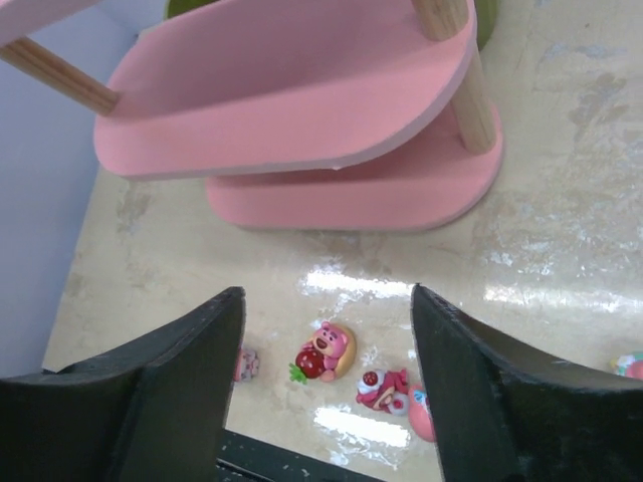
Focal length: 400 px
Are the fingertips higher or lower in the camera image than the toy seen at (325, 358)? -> Higher
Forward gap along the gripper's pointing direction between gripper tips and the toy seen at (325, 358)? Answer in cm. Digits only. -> 8.8
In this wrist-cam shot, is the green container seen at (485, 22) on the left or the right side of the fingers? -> right
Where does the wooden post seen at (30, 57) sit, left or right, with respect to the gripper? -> left
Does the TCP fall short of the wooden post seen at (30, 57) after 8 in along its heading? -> Yes
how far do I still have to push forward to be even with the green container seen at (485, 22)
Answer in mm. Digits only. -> 370
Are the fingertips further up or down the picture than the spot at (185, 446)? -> Up
